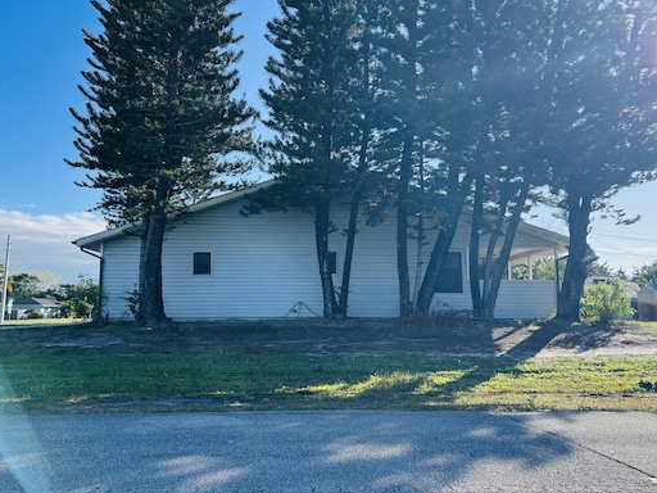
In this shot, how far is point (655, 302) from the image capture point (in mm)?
33072

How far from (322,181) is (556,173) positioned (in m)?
6.64

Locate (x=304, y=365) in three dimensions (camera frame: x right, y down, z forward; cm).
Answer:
(-44, 219, 1131)

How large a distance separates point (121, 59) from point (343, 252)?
912cm

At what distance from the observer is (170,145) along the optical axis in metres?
16.2

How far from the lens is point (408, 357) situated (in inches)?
492

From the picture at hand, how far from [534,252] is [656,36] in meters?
9.26

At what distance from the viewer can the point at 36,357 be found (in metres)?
12.9

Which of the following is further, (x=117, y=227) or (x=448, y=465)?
(x=117, y=227)

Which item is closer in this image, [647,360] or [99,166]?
[647,360]

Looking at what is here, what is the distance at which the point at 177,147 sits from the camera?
16293mm

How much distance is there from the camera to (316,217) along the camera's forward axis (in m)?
18.9

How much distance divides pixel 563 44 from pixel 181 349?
1303cm

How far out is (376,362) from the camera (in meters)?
11.7

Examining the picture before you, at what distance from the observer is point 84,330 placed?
17117 millimetres

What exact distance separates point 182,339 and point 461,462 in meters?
11.1

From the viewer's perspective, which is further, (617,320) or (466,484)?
(617,320)

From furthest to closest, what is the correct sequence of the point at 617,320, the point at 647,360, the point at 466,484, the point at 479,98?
the point at 617,320 > the point at 479,98 > the point at 647,360 > the point at 466,484

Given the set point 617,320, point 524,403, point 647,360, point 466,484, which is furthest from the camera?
point 617,320

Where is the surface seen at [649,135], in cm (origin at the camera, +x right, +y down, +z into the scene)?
(907, -313, 1698)

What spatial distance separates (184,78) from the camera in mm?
16949

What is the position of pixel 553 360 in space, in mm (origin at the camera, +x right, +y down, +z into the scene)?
(4626, 2329, 12542)

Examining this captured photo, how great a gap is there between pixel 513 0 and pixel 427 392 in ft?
38.9
